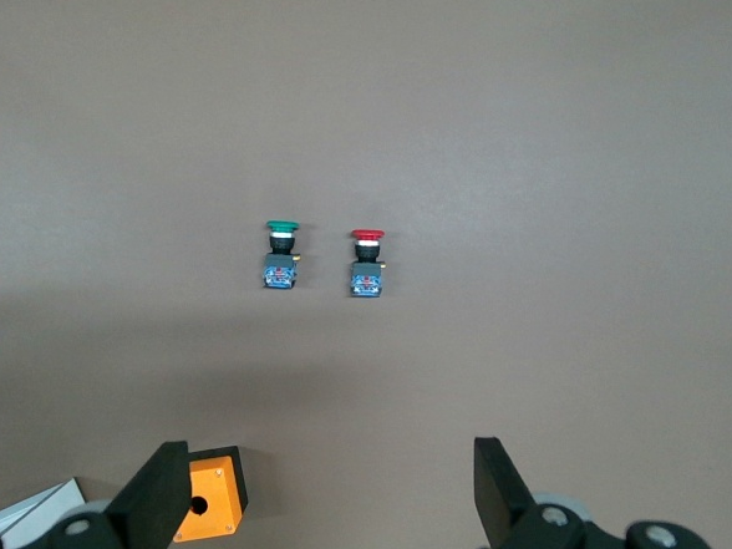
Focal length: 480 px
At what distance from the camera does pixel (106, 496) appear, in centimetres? 60.6
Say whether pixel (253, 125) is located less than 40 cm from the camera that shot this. No
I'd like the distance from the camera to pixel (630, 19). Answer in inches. 22.1
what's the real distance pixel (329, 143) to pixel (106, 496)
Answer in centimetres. 52.4
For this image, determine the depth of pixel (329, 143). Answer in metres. 0.577
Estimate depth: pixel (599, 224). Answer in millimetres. 579
